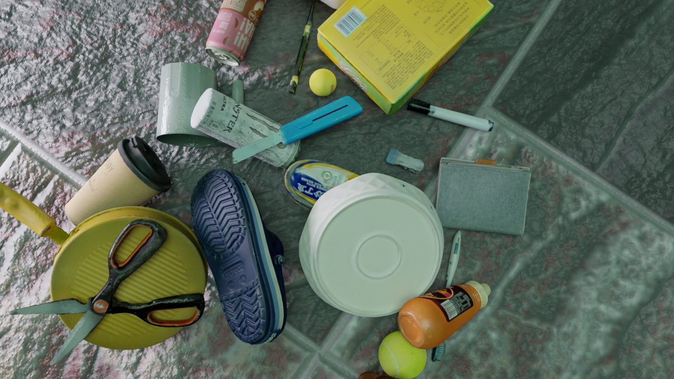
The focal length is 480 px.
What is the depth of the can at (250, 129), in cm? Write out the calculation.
Opposite edges: (196, 103), (297, 154)
True size across the line of sight ≈ 15.7 cm
Size in pixels = √((297 - 196)² + (154 - 103)²) = 113 px
Distance from the camera = focal length × true size / size in pixels = 480 × 15.7 / 113 = 66.7 cm
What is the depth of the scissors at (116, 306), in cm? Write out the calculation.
Opposite edges: (25, 314), (151, 219)
True size across the line of sight ≈ 20.1 cm
Size in pixels = √((151 - 25)² + (314 - 219)²) = 158 px
Distance from the camera = focal length × true size / size in pixels = 480 × 20.1 / 158 = 61.1 cm
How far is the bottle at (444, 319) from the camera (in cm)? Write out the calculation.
Opposite edges: (403, 336), (487, 284)
True size across the line of sight ≈ 13.5 cm
Size in pixels = √((487 - 403)² + (336 - 284)²) = 99 px
Distance from the camera = focal length × true size / size in pixels = 480 × 13.5 / 99 = 65.5 cm
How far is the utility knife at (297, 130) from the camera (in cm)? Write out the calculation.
Opposite edges: (232, 161), (357, 102)
True size across the line of sight ≈ 19.1 cm
Size in pixels = √((357 - 232)² + (161 - 102)²) = 138 px
Distance from the camera = focal length × true size / size in pixels = 480 × 19.1 / 138 = 66.4 cm
